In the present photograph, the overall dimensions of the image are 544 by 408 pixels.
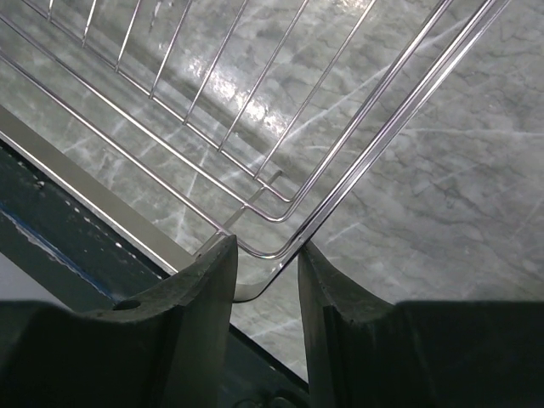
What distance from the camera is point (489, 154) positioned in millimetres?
193

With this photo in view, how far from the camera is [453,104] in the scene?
19.1 centimetres

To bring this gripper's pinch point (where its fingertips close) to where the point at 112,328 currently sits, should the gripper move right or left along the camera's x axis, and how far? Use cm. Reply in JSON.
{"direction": "left", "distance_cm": 1.6}

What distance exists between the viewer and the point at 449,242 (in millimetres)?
216

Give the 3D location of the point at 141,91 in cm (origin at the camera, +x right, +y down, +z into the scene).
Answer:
(-10.4, -8.4, 25.1)

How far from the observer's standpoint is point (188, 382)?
3.00 inches

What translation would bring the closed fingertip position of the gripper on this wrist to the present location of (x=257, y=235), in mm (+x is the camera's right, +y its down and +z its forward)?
(-11, 7, 110)

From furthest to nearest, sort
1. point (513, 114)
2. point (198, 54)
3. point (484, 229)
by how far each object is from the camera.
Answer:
point (198, 54) > point (484, 229) > point (513, 114)

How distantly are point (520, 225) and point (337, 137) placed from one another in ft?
0.404

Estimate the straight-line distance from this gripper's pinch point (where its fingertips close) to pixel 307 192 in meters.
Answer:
0.089

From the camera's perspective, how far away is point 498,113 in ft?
0.607

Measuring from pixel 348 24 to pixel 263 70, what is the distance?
0.059 meters

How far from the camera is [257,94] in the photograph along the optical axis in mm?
224

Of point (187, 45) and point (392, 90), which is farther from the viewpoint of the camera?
point (187, 45)

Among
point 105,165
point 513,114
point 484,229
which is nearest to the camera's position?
point 513,114

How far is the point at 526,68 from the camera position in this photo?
175 mm

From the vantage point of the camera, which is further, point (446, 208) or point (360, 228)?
point (360, 228)

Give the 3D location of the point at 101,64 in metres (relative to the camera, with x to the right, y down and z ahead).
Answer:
(-0.136, -0.106, 0.255)

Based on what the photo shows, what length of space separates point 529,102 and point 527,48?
2.8cm

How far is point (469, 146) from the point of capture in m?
0.195

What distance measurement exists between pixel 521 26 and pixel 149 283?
329mm

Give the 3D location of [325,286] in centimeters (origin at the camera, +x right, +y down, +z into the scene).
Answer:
(1.2, 2.2, 8.7)

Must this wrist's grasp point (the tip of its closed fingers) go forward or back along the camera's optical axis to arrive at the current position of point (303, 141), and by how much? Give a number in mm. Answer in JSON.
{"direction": "forward", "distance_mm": 75}

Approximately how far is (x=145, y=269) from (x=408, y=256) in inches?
8.96

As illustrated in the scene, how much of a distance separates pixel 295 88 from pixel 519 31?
0.404 feet

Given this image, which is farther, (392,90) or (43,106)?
(43,106)

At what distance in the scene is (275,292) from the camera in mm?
271
